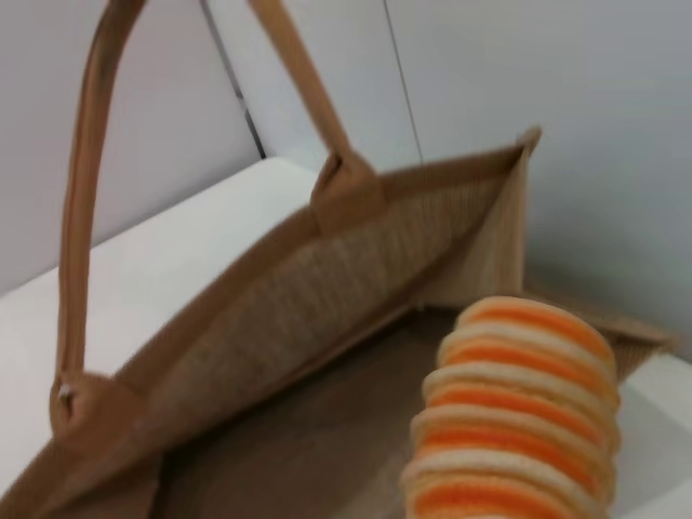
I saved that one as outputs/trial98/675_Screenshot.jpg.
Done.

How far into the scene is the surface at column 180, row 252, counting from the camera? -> Somewhere near 81.0 cm.
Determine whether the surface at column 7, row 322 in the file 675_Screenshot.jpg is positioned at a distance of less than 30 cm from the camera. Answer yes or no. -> No.
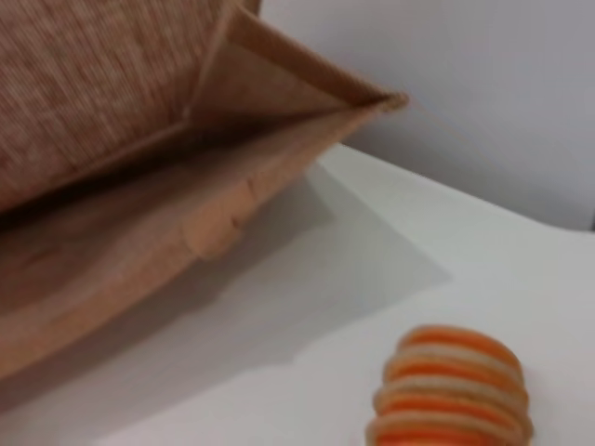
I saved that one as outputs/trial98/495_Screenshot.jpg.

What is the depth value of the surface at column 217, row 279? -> It's about 36.4 cm away.
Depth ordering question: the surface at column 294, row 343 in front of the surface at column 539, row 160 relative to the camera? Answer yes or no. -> Yes.
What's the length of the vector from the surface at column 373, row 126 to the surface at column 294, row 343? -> The distance is about 24.7 cm.
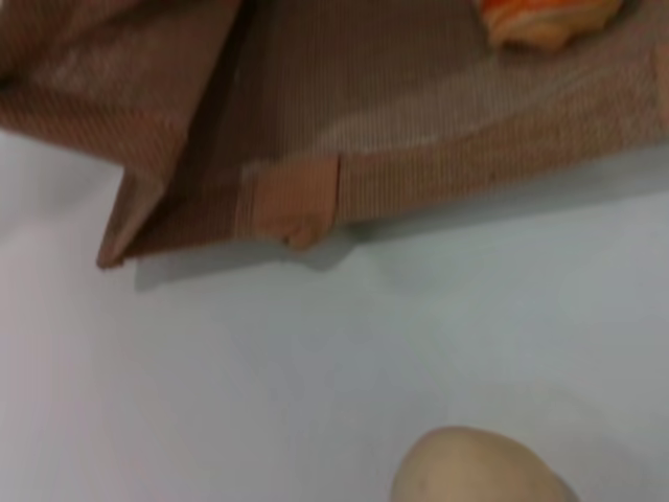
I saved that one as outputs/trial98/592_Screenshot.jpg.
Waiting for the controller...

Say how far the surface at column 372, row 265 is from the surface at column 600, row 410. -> Just about 10.7 cm.
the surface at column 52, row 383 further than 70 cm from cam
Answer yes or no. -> No.
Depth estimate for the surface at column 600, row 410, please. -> Maybe 22.2 cm.
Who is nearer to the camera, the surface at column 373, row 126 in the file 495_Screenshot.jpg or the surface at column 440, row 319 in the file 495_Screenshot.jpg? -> The surface at column 440, row 319 in the file 495_Screenshot.jpg is nearer the lens.
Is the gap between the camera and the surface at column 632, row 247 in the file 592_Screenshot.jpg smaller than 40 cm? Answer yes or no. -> Yes.
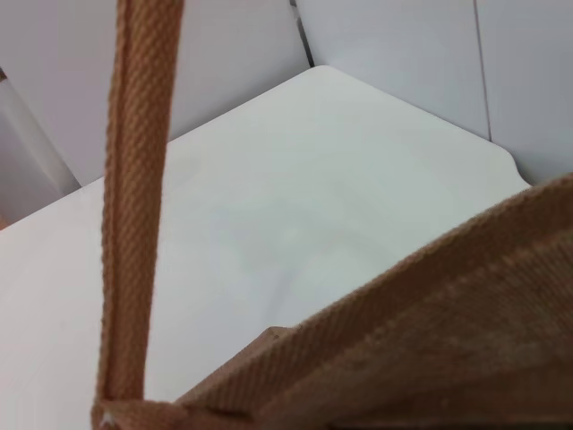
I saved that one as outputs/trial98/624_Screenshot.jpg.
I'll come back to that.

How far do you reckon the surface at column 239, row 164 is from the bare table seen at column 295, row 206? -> Around 15.1 cm, point to point.
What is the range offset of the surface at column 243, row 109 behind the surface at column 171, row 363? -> It's 37.9 cm farther away.
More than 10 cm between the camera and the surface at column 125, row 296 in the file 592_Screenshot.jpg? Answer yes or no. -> Yes.
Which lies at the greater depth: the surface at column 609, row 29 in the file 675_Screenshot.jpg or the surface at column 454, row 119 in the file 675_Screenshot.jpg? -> The farther one is the surface at column 454, row 119 in the file 675_Screenshot.jpg.
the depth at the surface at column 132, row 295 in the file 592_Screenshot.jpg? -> 32.7 cm.
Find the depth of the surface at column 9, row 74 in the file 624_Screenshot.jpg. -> It's roughly 71.6 cm from the lens.
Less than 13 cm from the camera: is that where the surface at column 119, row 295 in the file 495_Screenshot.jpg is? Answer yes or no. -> No.
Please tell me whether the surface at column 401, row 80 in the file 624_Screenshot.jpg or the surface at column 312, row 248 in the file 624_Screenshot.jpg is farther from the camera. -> The surface at column 401, row 80 in the file 624_Screenshot.jpg is further away.
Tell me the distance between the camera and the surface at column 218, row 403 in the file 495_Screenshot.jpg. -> That's 28.5 cm.
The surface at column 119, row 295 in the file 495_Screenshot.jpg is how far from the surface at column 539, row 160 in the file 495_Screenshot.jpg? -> About 28.3 cm, straight-line.
